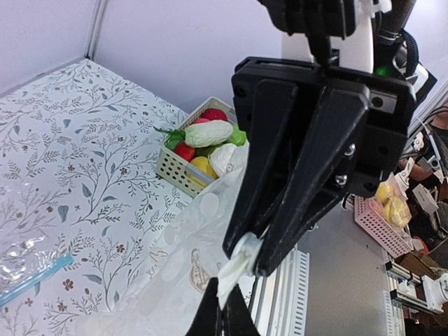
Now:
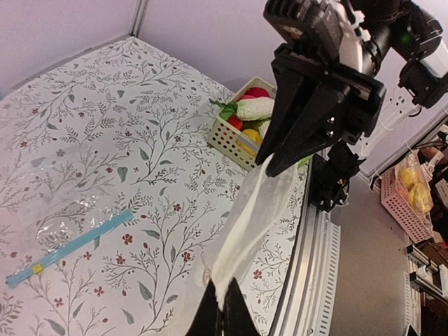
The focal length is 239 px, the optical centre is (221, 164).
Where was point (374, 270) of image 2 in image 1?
[349, 295]
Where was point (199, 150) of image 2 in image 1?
[147, 183]
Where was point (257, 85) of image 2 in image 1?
[214, 105]
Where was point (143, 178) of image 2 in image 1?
[85, 217]
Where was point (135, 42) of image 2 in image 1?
[88, 65]
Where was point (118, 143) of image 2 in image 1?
[60, 178]
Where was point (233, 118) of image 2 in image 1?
[182, 146]
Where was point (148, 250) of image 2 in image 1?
[89, 296]
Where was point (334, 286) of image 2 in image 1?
[303, 320]
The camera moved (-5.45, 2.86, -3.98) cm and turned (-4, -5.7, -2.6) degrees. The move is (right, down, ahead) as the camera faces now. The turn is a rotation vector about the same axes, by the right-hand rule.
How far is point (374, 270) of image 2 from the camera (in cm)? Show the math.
Match in image 1: (349, 295)
Lens distortion: too large to triangulate
Depth ~ 50.6 cm
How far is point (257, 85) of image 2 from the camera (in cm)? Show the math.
Match in image 1: (214, 105)
Lens distortion: too large to triangulate
Depth ~ 67.1 cm
